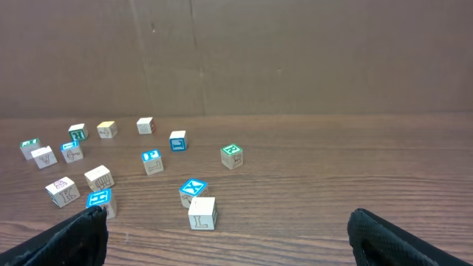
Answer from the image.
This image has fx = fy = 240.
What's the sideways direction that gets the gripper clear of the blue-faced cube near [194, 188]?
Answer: right
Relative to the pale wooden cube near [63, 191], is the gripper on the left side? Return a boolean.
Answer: False
